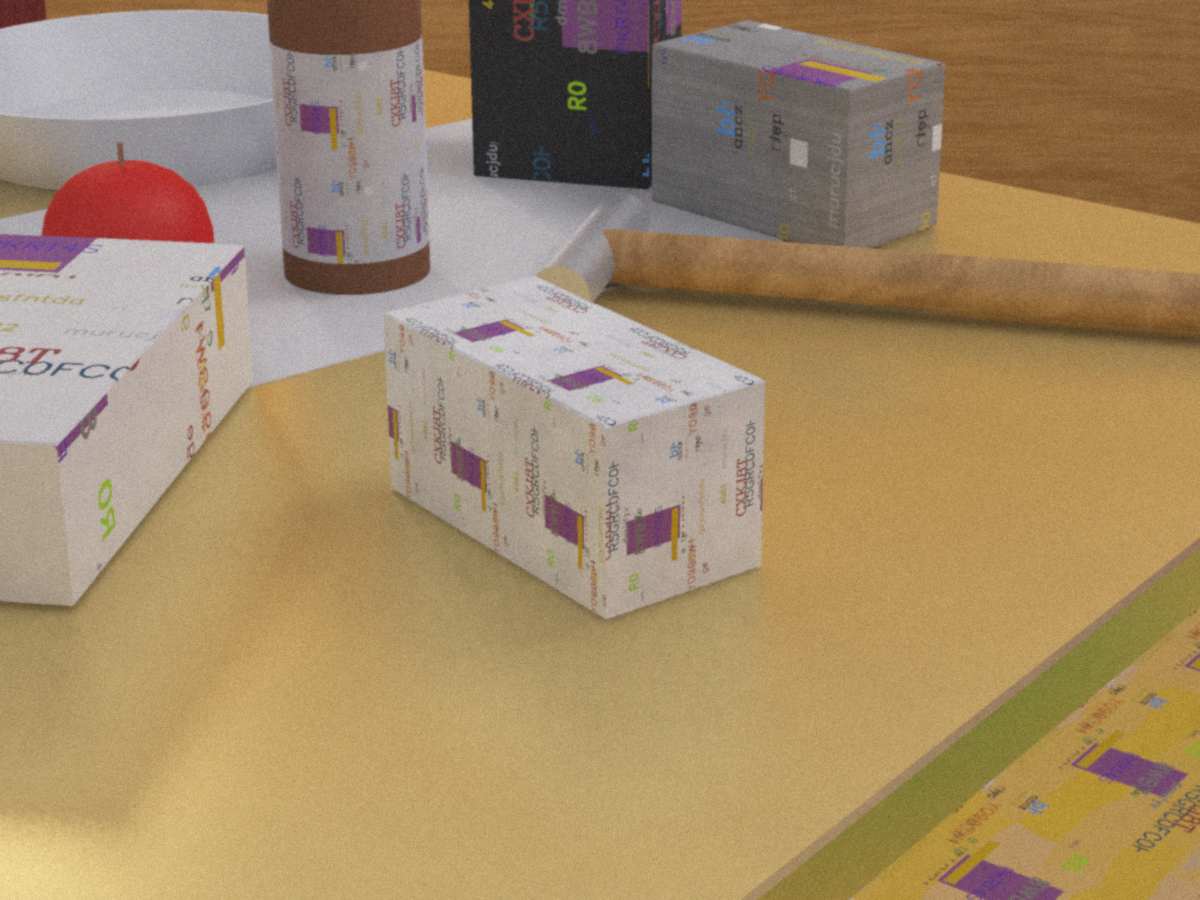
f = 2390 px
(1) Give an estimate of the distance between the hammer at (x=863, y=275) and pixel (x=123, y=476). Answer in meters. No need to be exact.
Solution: 0.36 m.
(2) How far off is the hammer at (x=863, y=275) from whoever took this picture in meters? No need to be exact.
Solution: 1.05 m.
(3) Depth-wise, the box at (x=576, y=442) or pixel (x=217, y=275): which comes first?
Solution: The box at (x=576, y=442).
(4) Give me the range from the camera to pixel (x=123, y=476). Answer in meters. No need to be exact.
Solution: 0.84 m.
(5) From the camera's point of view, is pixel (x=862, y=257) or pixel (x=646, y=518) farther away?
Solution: Pixel (x=862, y=257).
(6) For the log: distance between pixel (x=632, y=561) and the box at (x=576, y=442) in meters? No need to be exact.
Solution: 0.04 m.
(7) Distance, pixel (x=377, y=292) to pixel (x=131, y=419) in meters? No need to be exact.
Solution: 0.26 m.
